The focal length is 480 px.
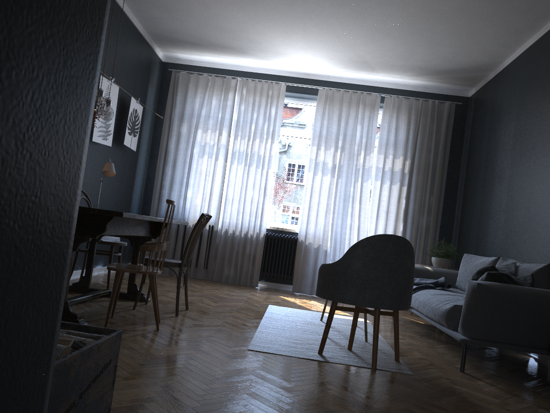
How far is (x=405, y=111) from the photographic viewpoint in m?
6.37

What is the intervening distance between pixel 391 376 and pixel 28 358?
2265mm

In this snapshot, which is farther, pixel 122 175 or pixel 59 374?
pixel 122 175

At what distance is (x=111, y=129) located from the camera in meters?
5.15

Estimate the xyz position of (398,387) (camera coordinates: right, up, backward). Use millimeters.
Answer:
(653, -918, -2524)

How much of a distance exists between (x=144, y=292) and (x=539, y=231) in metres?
3.63

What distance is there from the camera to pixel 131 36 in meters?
5.58

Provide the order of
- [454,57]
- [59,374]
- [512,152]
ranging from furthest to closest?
[454,57], [512,152], [59,374]

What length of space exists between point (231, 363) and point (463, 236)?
4369mm

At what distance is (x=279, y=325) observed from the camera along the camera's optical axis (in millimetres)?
3836

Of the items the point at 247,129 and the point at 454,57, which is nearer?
the point at 454,57

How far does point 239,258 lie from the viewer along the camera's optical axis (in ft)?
20.8

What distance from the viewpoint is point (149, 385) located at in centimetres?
203

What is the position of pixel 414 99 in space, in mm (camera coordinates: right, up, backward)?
(1861, 1532, -6359)

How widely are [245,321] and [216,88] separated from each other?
3.80 metres

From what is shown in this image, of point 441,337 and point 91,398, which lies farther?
point 441,337

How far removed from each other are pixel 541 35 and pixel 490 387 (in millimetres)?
3502

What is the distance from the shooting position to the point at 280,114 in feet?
21.2

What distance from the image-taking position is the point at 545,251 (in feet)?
13.0

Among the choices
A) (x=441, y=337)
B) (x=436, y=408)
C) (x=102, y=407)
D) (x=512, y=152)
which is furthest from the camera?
(x=512, y=152)

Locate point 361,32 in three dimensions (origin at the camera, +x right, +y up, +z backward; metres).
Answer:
(0.93, 1.95, -5.12)

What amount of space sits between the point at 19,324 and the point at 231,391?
1414 millimetres

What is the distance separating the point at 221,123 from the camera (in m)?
6.47
